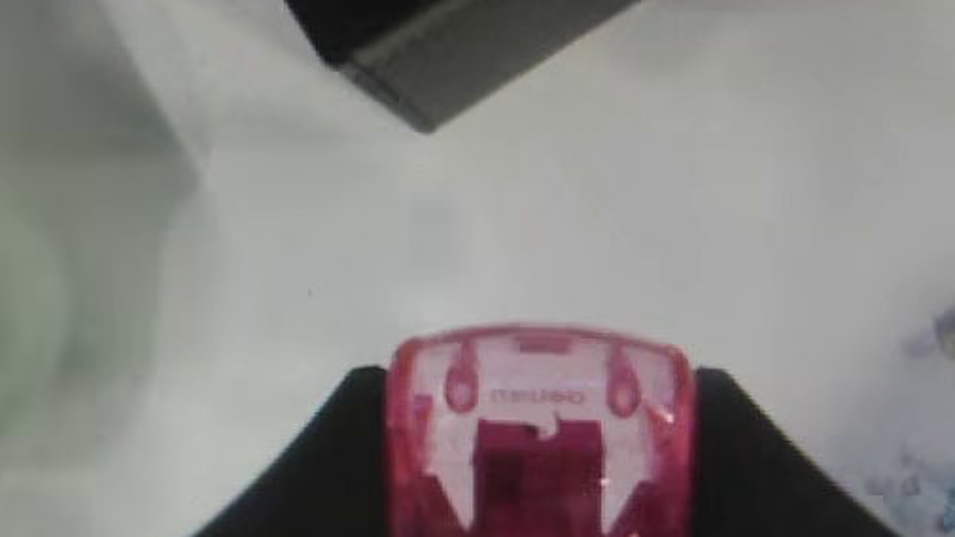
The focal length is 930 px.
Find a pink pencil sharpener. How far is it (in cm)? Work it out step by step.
Position in the image: (539, 439)
Endpoints: (390, 499), (689, 499)
Span in pixels = 689 - 390 = 299 px
True span ≈ 3.4 cm
Distance from the camera = focal length × true span / span in pixels = 930 × 3.4 / 299 = 10.6 cm
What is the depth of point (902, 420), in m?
0.231
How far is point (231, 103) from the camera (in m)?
0.236
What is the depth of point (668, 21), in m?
0.234
